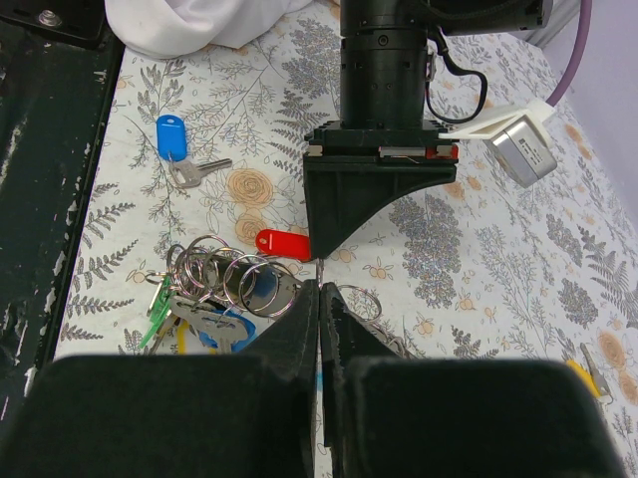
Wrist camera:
1. Please work out how wide the red key is.
Around 0.8 in
2. Can u tell how long the red key is
Around 1.7 in
3. From where this photo was taken, how far away is the red key?
Around 11.9 in
